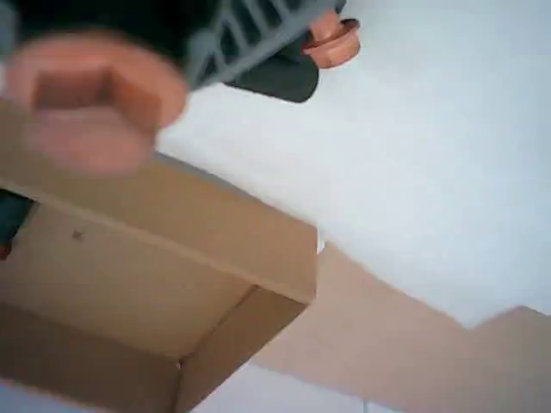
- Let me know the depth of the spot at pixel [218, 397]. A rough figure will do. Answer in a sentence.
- Looking through the camera, the spot at pixel [218, 397] is about 9 in away.
